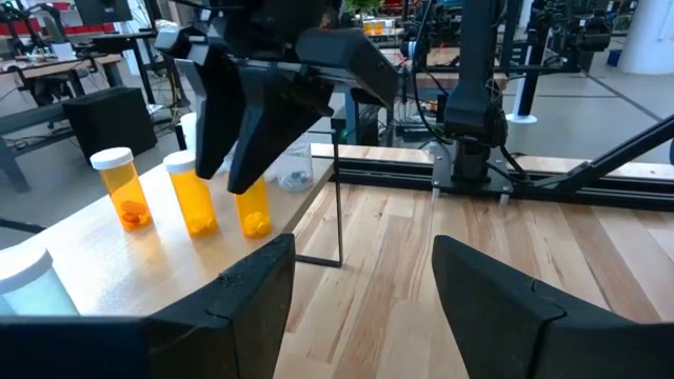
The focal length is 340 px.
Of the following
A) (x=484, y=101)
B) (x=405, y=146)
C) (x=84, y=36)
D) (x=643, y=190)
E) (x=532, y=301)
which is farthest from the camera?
(x=84, y=36)

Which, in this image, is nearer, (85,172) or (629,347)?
(629,347)

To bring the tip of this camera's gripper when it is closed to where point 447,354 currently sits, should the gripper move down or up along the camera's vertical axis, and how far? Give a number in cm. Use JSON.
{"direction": "down", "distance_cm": 13.3}

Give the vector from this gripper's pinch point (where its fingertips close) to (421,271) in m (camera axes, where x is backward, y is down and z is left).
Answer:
(-0.311, 0.078, -0.092)

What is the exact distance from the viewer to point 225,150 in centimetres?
23.8

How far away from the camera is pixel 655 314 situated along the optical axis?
1.128 feet

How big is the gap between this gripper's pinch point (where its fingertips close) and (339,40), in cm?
12.2

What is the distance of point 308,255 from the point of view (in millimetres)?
462

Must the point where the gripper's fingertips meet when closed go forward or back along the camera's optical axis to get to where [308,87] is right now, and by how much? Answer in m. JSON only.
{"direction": "forward", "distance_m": 0.102}

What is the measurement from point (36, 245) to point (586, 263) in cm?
51.5

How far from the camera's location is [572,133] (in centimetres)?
291.4

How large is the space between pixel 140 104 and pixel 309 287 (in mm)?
3319

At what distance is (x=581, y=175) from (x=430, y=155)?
269mm

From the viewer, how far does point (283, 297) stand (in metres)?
0.089

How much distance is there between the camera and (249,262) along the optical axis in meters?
0.082

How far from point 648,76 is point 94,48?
6.471m

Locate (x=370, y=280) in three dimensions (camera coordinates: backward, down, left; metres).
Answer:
(-0.412, 0.106, -0.037)

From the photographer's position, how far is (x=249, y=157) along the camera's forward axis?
20.2cm

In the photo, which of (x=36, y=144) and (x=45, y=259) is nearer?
(x=45, y=259)

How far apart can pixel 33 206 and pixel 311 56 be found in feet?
10.226

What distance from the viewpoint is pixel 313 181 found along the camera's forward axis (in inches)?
12.82

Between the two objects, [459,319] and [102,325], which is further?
[459,319]

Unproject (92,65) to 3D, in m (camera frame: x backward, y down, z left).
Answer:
(-3.147, -1.182, 2.306)

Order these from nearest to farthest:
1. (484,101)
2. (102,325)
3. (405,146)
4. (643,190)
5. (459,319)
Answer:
(102,325) → (459,319) → (484,101) → (643,190) → (405,146)

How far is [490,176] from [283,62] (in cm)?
47.0

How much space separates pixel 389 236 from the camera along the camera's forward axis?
48.9 cm

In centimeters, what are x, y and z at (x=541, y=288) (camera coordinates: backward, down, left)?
(-7.1, 2.0, -4.3)
